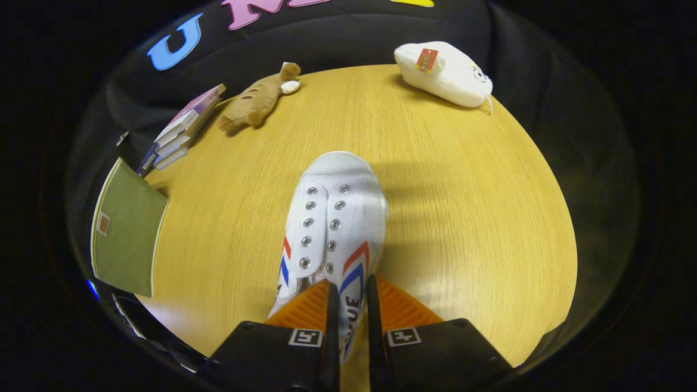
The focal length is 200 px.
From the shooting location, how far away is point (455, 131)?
0.237 meters

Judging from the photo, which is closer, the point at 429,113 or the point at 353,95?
the point at 429,113

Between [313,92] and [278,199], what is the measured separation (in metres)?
0.327

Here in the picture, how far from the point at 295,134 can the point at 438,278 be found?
0.302 metres

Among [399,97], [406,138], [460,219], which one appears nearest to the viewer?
[460,219]

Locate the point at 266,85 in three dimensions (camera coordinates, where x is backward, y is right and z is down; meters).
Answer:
(-0.354, -0.190, -0.294)

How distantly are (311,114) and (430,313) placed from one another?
369 mm

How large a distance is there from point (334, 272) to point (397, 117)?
0.264 meters

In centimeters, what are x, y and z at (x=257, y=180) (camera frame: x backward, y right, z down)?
(-25.8, -12.9, -2.7)

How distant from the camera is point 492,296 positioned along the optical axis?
12.2 cm

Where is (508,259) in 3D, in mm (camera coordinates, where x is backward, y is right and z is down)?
(-136, 159, 71)

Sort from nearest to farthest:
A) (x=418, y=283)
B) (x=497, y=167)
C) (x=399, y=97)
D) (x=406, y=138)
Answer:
1. (x=418, y=283)
2. (x=497, y=167)
3. (x=406, y=138)
4. (x=399, y=97)

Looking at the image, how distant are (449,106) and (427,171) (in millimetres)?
178

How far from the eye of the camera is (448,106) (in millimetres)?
272

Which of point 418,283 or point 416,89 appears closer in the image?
point 418,283

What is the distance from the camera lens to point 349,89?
0.368 m

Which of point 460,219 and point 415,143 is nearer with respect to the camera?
point 460,219

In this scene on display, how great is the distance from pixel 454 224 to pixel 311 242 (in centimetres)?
13.5

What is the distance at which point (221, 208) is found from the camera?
245mm

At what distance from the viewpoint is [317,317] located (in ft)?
0.274

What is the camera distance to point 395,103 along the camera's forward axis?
30.0cm

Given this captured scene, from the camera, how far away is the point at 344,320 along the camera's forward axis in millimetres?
104

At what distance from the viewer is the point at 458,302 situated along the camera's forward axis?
129mm
